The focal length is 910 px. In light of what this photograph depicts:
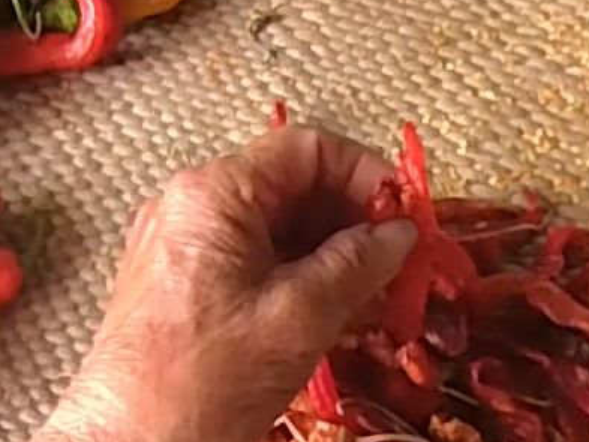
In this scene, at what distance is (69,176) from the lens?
0.44m

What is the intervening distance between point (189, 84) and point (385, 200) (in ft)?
0.72

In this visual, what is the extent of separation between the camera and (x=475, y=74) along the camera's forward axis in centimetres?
48.1

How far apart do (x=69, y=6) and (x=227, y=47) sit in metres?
0.09

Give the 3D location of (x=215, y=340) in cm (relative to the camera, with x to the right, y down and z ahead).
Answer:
(-2.0, 3.0, 22.9)

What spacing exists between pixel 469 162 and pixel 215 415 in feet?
0.84

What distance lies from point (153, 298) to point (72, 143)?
9.15 inches

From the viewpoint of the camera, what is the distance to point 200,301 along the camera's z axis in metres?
0.23

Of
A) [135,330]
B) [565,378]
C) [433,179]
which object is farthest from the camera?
[433,179]

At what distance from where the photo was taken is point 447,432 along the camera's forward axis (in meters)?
0.34

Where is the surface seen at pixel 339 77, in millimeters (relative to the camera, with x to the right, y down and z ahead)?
(23, -75, 474)

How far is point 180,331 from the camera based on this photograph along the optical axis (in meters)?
0.23

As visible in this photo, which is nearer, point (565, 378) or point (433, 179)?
point (565, 378)

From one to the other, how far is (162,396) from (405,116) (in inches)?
10.75

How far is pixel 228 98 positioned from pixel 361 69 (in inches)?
2.87

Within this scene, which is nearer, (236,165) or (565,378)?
(236,165)

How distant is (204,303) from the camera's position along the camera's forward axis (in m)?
0.23

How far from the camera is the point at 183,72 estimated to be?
47.3 centimetres

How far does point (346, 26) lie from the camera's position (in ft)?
1.63

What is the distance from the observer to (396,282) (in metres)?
0.29

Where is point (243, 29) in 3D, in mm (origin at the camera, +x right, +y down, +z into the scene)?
(-28, -105, 494)

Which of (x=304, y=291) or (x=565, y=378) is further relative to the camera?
(x=565, y=378)

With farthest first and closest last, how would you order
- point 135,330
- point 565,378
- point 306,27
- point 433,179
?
point 306,27
point 433,179
point 565,378
point 135,330
